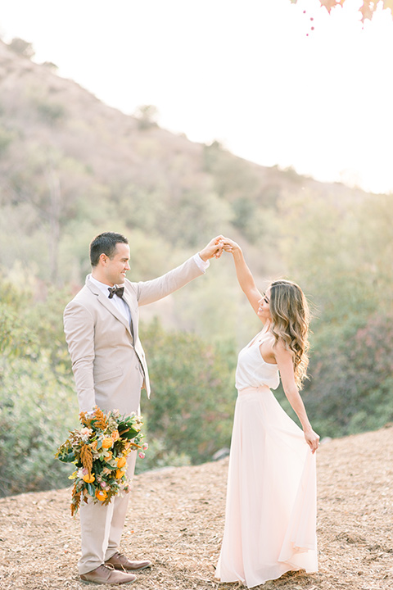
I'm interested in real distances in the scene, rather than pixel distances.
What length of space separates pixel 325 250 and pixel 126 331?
14.8 meters

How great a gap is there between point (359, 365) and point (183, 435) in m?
4.01

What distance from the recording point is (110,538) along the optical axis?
3758 millimetres

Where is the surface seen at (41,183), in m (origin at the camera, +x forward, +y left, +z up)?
(37.03, 9.44, 6.75)

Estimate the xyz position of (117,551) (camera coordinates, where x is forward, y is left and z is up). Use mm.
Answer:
(3795, 493, -1596)

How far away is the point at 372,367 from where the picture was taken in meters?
11.8

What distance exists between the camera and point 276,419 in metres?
3.61

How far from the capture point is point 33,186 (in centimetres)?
3650

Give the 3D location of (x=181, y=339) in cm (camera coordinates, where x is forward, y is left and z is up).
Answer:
(1103, 27, -81)

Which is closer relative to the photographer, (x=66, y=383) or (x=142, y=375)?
(x=142, y=375)

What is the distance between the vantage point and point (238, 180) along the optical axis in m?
50.6

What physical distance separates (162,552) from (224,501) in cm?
136

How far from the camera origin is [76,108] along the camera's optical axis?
53500mm

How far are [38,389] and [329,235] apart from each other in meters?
12.6

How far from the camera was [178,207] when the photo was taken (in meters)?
43.7

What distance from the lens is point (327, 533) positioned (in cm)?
438

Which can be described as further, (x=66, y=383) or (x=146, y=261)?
(x=146, y=261)

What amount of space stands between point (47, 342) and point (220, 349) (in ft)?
15.5

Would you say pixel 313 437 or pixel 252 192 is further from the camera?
pixel 252 192

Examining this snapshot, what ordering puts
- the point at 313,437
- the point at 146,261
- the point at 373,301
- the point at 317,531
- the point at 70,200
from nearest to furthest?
the point at 313,437 → the point at 317,531 → the point at 373,301 → the point at 146,261 → the point at 70,200

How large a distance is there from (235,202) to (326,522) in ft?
140

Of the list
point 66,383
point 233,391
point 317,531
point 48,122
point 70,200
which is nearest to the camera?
point 317,531

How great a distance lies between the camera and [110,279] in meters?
3.76
